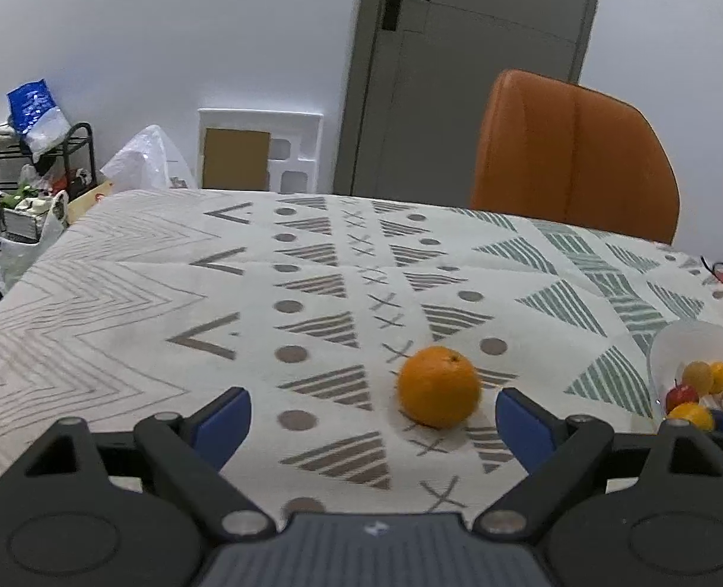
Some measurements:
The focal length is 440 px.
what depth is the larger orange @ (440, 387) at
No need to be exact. ~8 inches
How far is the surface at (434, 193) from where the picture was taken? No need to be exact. ~67 inches
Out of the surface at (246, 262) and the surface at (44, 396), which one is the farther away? the surface at (246, 262)
